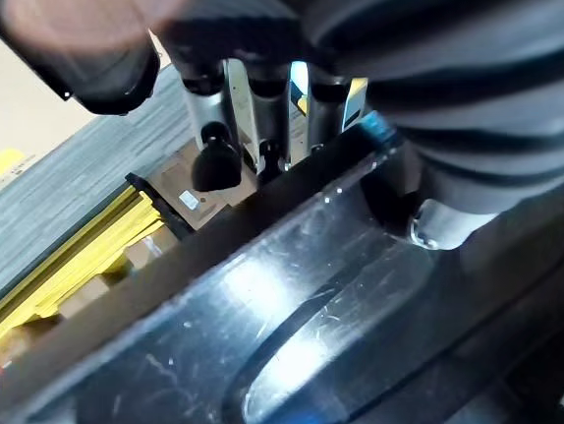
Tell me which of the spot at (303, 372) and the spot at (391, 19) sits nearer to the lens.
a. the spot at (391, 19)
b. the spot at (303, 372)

a

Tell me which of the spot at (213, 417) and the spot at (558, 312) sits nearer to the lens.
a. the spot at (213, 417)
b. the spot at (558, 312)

a

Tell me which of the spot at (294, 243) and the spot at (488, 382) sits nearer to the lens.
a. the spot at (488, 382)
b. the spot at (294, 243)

b

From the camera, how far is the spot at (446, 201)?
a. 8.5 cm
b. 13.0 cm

a

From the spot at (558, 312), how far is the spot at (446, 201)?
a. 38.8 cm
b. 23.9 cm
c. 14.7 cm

b

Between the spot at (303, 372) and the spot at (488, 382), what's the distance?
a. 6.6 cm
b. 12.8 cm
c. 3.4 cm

b

